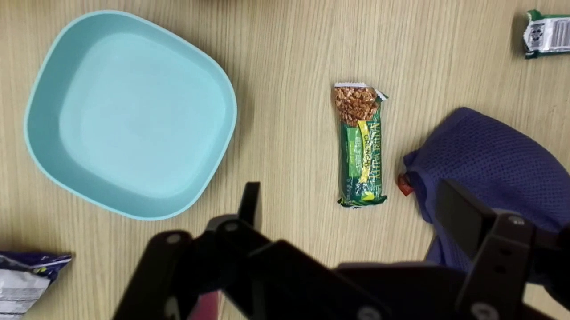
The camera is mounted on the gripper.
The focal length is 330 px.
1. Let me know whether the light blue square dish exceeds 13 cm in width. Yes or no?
Yes
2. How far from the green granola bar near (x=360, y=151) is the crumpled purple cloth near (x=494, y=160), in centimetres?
12.6 cm
